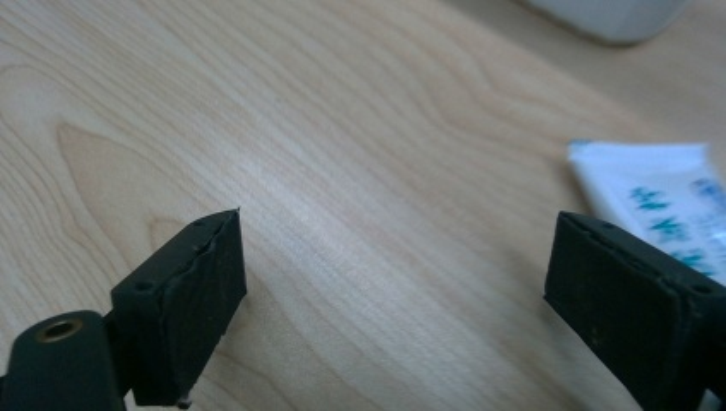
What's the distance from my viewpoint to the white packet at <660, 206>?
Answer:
Approximately 10.3 centimeters.
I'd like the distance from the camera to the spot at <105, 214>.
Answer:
It's 11.6 centimeters away.
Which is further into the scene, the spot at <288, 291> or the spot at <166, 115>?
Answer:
The spot at <166, 115>, I'd say.
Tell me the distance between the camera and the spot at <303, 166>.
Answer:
Looks like 12.4 centimeters.
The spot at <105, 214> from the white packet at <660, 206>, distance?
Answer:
About 16.4 centimeters.
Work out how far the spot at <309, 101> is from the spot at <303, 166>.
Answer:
My estimate is 2.9 centimeters.
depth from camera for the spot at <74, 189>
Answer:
Estimated at 12.0 centimeters.
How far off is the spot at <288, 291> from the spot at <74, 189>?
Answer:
8.0 centimeters
